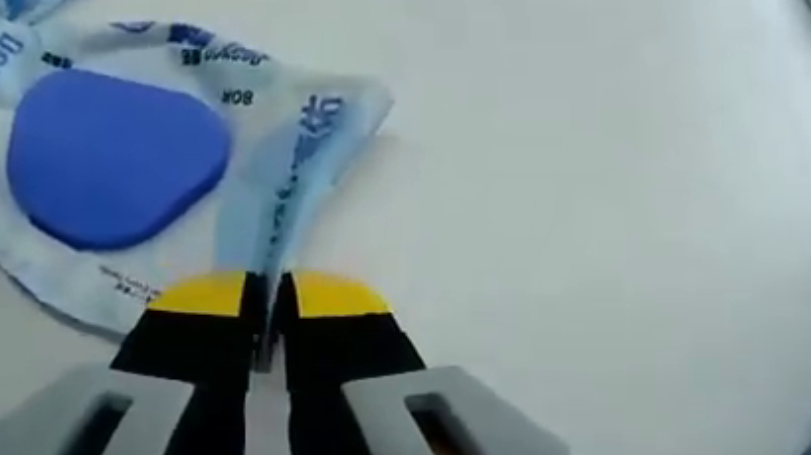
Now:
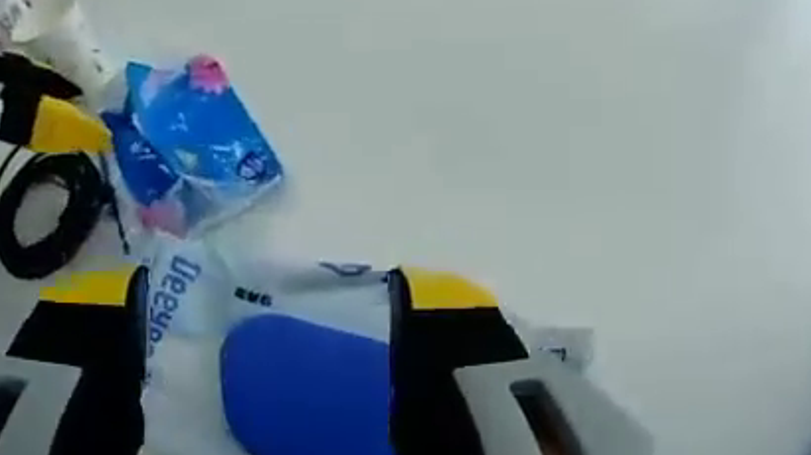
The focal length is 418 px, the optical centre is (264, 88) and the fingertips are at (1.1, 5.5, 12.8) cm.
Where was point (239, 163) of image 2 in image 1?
out of view
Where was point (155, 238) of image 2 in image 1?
out of view
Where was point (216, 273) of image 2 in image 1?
[32, 44]
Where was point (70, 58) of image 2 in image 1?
out of view
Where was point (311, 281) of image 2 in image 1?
[105, 42]
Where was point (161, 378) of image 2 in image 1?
out of view
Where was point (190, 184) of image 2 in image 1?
out of view
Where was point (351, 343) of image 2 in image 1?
[138, 92]
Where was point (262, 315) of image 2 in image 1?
[58, 72]
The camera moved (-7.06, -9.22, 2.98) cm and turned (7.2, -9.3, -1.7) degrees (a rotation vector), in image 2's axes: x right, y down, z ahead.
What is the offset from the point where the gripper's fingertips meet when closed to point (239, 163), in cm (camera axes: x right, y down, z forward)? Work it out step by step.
In image 1: out of view, so can't triangulate
Depth by eye ~ 24.5 cm
Right of the camera = (x - centre x) * depth / focal length = (239 - 264) * 24.5 / 418 = -1.5 cm
Down from the camera = (y - centre y) * depth / focal length = (163 - 88) * 24.5 / 418 = 4.4 cm
Offset = (right, down, depth) - fingertips = (-1.5, 4.4, 24.5) - (1.1, 5.5, 12.8) = (-2.6, -1.1, 11.7) cm
Between the fingers? no
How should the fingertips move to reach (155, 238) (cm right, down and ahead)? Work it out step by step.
In image 1: out of view, so can't triangulate
Depth by eye ~ 22.0 cm
Right of the camera ~ -6.2 cm
Down from the camera ~ 8.5 cm
Offset = (right, down, depth) - fingertips = (-6.2, 8.5, 22.0) - (1.1, 5.5, 12.8) = (-7.3, 3.0, 9.2) cm
Between the fingers? no
